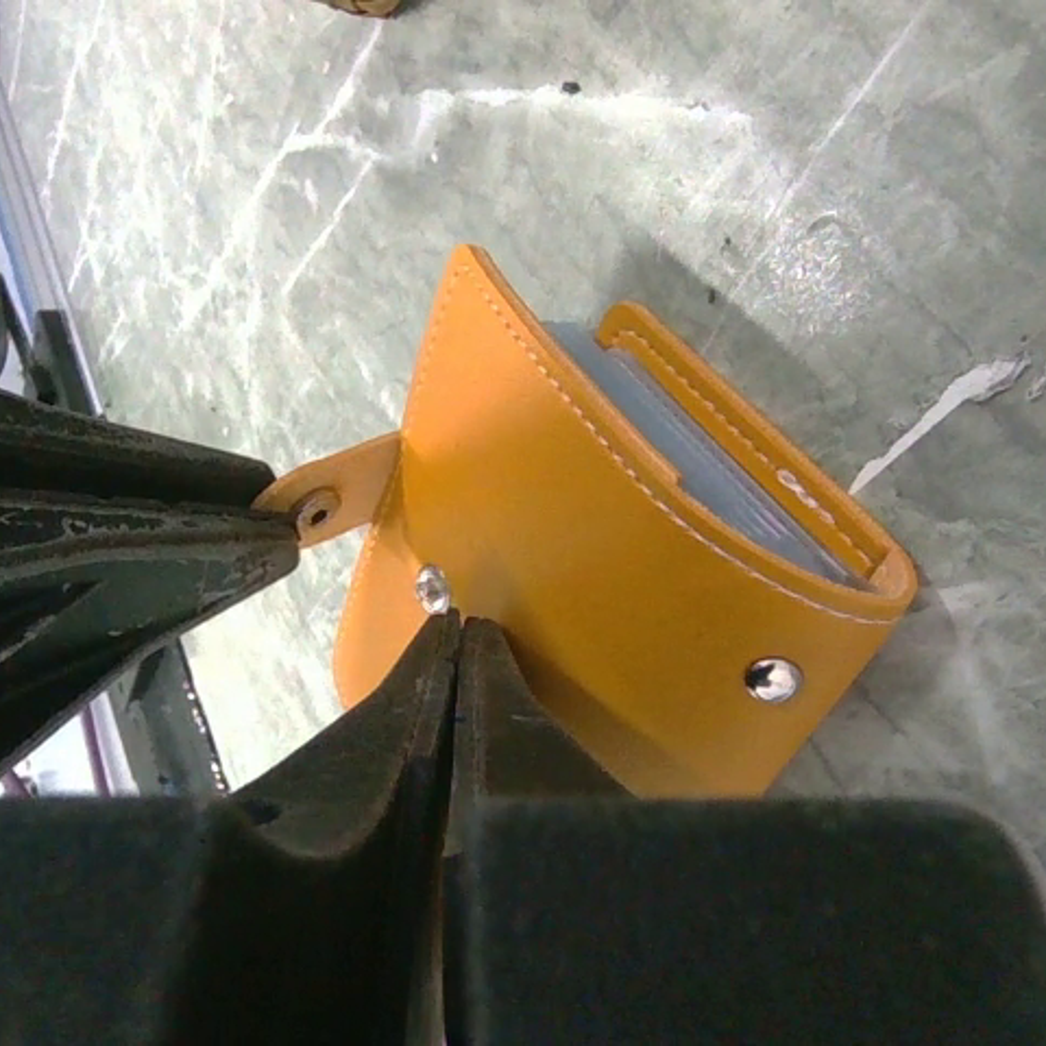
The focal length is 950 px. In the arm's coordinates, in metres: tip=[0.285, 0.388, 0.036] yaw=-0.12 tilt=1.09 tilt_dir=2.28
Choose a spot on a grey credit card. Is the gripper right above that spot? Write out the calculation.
Grey credit card: at (713, 480)
Going straight down, the gripper lands at: (466, 637)
Error right in the picture ≈ 0.036 m
Error up in the picture ≈ 0.029 m
Picture right, in the arm's axes = (cos(yaw), sin(yaw)) = (cos(-0.12), sin(-0.12)) = (0.993, -0.120)
Picture up, in the arm's axes = (-sin(yaw), cos(yaw)) = (0.120, 0.993)
Move = error right * picture right + error up * picture up = 0.036 * (0.993, -0.120) + 0.029 * (0.120, 0.993) = (0.039, 0.024) m
Target = tip + move = (0.285, 0.388) + (0.039, 0.024) = (0.324, 0.412) m
Distance to move = sqrt(0.039^2 + 0.024^2) = 0.046 m
Lined up (within 0.02 m)? 0.046 >= 0.02, so no
